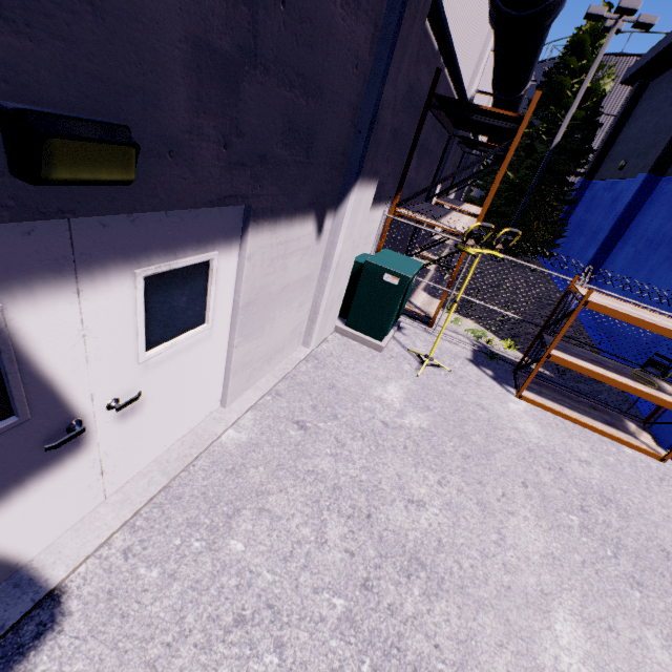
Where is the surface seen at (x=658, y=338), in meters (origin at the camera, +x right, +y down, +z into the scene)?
(8.12, 0.07, 8.45)

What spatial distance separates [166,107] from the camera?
191cm

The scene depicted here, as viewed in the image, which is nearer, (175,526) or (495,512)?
(175,526)

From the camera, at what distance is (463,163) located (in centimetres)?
1748

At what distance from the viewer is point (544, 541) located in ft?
12.6

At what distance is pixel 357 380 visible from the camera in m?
5.54

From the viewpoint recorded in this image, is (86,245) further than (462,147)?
No

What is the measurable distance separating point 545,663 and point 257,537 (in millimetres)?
2660

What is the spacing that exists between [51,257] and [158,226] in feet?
2.23

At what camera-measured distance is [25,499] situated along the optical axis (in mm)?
2236

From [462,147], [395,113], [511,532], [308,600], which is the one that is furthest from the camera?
[462,147]

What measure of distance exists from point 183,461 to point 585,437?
642 centimetres

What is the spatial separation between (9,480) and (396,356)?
5.51 metres

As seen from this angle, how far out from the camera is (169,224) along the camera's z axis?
2.37 meters

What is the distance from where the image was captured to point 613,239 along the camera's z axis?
43.2ft

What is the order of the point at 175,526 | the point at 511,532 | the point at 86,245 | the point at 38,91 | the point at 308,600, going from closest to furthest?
the point at 38,91
the point at 86,245
the point at 308,600
the point at 175,526
the point at 511,532

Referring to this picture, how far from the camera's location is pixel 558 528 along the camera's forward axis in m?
4.05

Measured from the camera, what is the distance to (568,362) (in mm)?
5812

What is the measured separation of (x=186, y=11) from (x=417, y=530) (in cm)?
450

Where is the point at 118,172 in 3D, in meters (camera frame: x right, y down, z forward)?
(-1.06, -0.79, 1.63)

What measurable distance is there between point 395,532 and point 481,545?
98cm

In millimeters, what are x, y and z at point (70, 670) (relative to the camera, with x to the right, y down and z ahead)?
(-1680, 2119, 2129)

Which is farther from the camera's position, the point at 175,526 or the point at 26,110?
the point at 175,526
